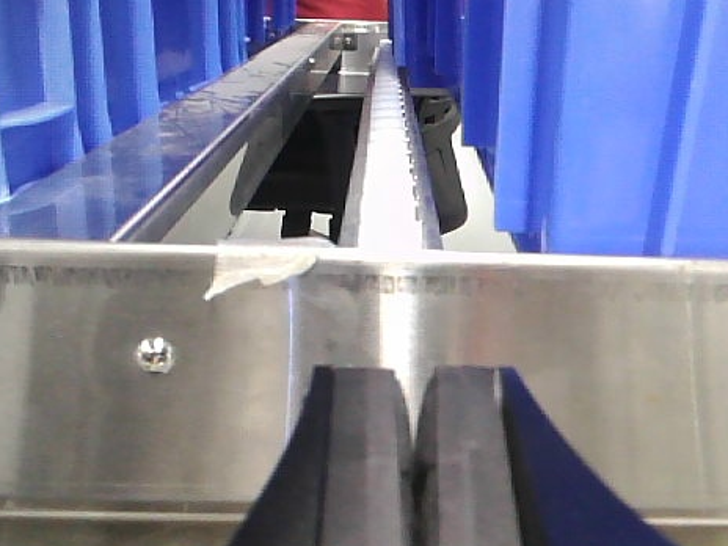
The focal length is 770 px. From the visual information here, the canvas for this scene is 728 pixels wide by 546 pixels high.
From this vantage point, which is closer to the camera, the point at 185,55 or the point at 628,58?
the point at 628,58

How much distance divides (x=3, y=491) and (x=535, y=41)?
0.602 feet

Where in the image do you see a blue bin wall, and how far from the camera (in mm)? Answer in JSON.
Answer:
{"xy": [698, 52], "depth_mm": 196}

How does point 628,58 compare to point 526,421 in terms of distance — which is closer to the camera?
point 526,421

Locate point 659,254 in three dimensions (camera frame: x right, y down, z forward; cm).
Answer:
(8.0, -0.5, 21.2)

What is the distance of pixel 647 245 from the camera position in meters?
0.215

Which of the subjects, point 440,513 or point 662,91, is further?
point 662,91

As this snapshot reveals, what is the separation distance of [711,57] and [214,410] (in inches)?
6.08

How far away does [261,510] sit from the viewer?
8.3 centimetres

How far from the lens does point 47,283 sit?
201mm

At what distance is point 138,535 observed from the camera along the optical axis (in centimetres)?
21.4

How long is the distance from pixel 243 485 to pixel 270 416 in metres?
0.020

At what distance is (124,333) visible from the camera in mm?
199

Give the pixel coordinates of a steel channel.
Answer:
(366, 127)

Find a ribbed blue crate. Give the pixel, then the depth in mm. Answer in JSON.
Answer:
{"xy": [5, 35], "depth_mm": 238}

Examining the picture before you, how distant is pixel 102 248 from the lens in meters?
0.203

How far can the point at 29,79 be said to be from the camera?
25.3 cm

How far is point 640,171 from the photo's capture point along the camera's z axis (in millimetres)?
211

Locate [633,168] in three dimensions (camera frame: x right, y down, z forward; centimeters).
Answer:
(7.3, -2.8, 21.1)

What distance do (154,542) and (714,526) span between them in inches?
5.64
